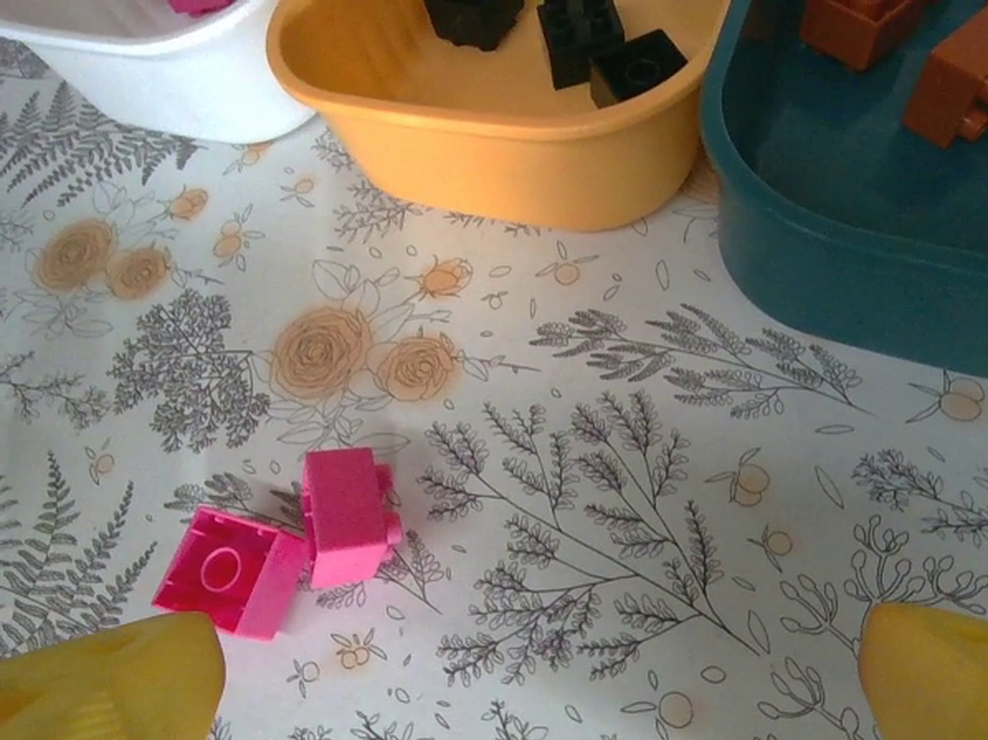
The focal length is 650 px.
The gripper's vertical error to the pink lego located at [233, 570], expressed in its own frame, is 5.6 cm down.
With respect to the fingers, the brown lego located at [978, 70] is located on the right.
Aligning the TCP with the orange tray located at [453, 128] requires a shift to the left.
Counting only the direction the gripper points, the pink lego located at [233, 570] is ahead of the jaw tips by 8.2 cm.
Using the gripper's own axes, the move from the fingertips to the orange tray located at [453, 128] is 2.4 cm to the left, 6.3 cm up and 13.9 cm forward.
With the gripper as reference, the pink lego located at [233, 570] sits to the left.
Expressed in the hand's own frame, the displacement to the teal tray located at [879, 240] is 7.7 cm to the right, 4.3 cm up and 7.5 cm forward.
